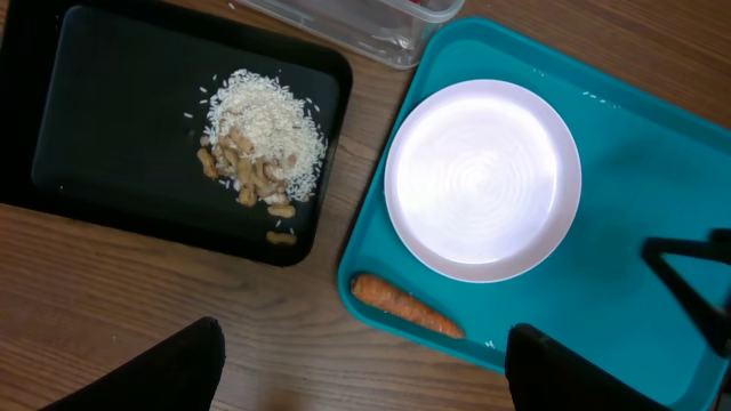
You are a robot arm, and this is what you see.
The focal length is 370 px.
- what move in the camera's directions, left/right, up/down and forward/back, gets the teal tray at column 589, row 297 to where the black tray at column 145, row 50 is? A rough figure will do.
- 43 centimeters to the left, then 23 centimeters up, then 5 centimeters back
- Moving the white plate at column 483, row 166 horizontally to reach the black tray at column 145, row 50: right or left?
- left
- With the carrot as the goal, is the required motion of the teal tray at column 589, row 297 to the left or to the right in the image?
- left
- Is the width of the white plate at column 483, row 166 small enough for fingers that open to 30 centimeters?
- yep
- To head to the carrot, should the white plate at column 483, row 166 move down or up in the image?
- down
